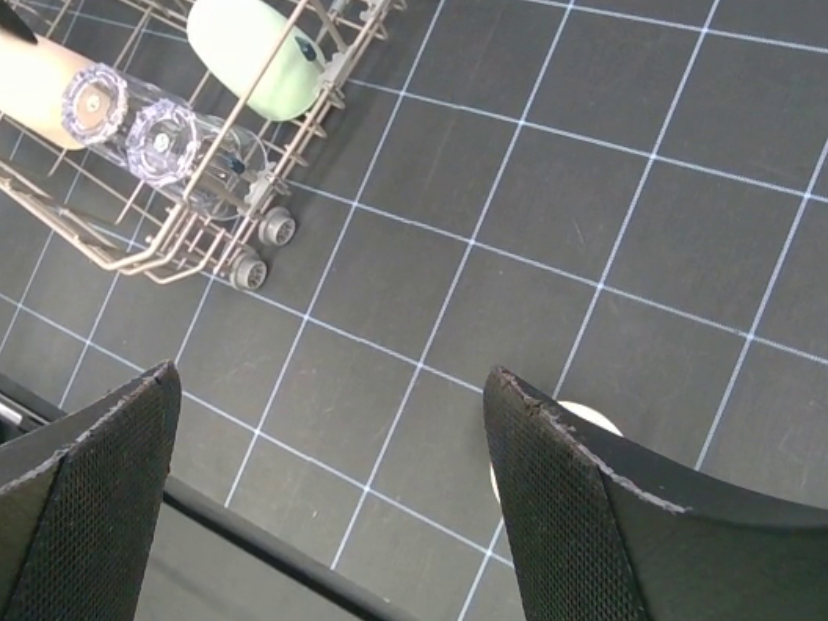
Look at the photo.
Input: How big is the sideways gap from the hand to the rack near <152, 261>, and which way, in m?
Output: 0.130m left
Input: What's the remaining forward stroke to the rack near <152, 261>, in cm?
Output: around 21.7cm
